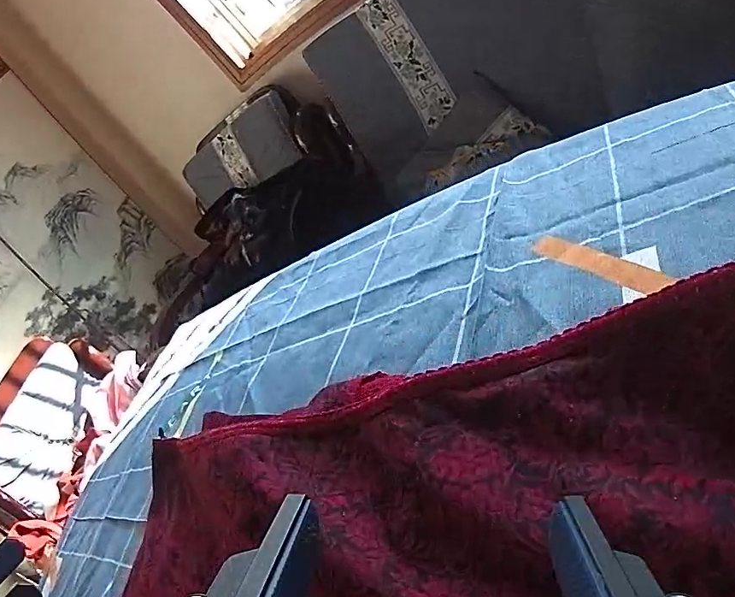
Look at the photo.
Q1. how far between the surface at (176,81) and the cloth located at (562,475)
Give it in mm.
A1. 1998 millimetres

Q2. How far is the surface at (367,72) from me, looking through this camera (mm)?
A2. 1321 millimetres

